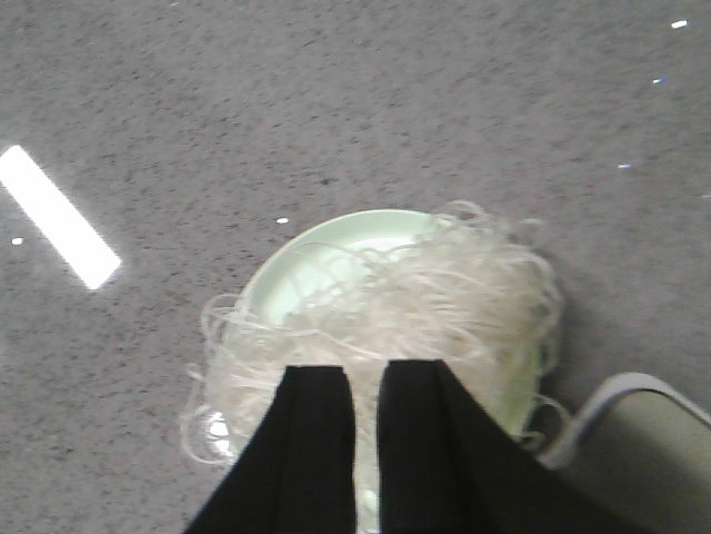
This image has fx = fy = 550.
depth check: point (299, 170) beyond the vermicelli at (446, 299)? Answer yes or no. yes
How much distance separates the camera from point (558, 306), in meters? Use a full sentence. The camera is separated from point (558, 306) by 0.316m.
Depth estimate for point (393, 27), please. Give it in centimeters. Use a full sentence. Relative to the camera, point (393, 27) sits at a depth of 42.4cm.
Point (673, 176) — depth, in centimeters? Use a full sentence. Seen from the camera, point (673, 176) lies at a depth of 33.7cm.
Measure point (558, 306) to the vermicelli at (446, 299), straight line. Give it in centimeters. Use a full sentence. The vermicelli at (446, 299) lies at a distance from point (558, 306) of about 10.4cm.
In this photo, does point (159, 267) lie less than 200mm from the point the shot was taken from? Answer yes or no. no
